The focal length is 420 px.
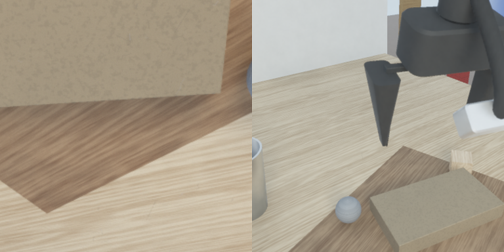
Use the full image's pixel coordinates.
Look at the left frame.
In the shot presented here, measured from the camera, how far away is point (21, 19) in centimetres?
22.0

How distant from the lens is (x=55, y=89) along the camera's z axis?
248 millimetres

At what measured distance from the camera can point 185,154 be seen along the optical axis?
32.5 centimetres

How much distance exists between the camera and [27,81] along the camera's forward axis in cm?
24.4

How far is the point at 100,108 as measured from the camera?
0.29 metres

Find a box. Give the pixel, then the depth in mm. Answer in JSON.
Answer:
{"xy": [46, 16], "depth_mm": 218}

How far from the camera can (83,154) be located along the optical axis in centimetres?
32.3

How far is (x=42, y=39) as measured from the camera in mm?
227

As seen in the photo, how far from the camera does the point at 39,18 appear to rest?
0.22 m
